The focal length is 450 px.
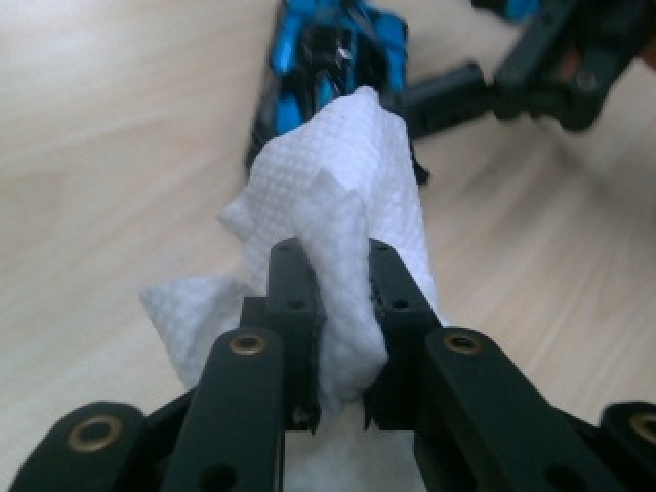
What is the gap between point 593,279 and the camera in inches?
8.63

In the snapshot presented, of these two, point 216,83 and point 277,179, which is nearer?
point 277,179

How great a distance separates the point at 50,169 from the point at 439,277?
15.8 cm

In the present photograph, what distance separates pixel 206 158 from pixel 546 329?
0.522 ft

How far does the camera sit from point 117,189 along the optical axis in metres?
0.159

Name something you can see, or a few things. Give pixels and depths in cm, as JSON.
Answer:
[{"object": "white wipe", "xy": [345, 206], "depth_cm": 9.2}]

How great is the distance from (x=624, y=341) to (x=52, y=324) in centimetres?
22.8

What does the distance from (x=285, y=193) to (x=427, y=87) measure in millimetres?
78

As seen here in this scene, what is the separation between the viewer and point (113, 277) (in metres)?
0.143

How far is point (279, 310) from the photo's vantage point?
0.241 ft

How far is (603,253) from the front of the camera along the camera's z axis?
231 millimetres

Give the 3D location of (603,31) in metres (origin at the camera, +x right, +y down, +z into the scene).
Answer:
(0.083, -0.065, 0.143)

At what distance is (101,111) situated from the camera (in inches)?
6.80

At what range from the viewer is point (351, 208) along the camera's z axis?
92mm

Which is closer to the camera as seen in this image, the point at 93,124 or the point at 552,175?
the point at 93,124

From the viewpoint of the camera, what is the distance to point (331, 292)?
0.265ft

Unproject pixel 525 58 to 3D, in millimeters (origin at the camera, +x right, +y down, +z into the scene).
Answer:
(64, -61, 150)

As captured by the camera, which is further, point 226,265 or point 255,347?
point 226,265
